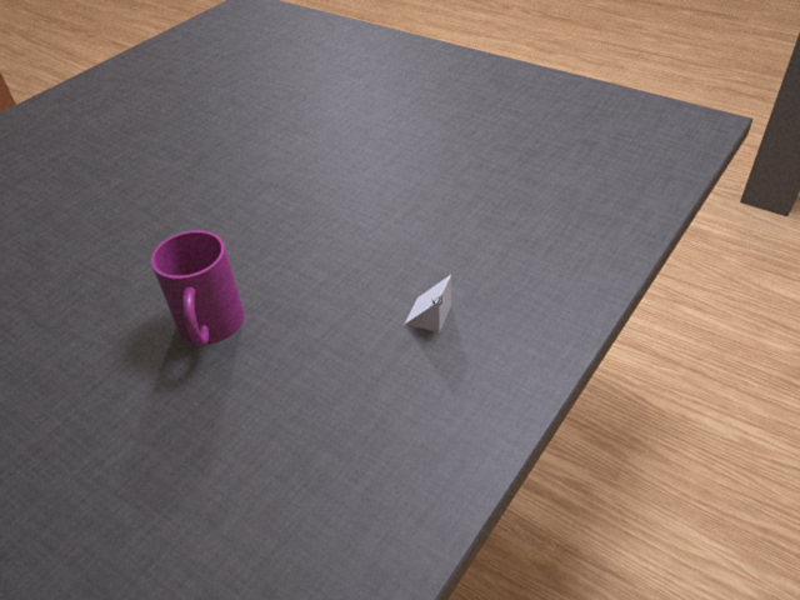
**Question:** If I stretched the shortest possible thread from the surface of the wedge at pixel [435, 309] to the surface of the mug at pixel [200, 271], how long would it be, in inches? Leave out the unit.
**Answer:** 6.7

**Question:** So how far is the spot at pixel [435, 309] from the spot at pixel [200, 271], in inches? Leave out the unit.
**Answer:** 8.9

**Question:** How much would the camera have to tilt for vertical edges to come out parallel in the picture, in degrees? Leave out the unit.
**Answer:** 44

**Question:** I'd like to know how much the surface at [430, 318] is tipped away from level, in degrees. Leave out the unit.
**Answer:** 90

